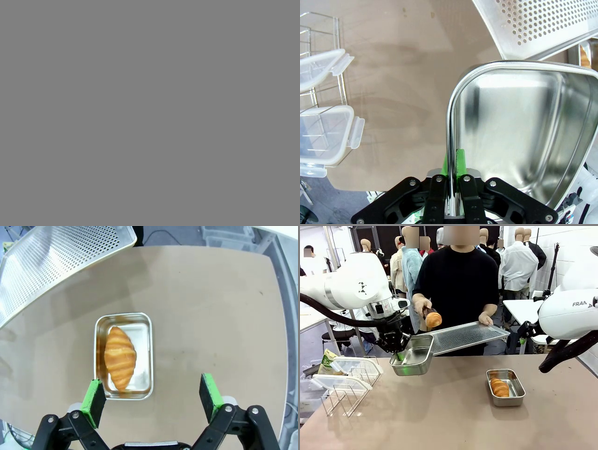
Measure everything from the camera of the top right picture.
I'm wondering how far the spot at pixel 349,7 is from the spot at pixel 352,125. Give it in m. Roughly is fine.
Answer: Close to 0.25 meters.
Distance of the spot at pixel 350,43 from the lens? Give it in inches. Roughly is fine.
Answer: The depth is 12 inches.
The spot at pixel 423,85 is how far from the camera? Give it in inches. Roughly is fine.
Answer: About 13 inches.
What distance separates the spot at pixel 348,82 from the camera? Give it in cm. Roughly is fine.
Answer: It's 32 centimeters away.
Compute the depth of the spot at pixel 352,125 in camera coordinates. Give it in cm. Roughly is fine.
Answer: Depth: 27 centimeters.
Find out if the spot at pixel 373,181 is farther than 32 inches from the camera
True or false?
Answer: false
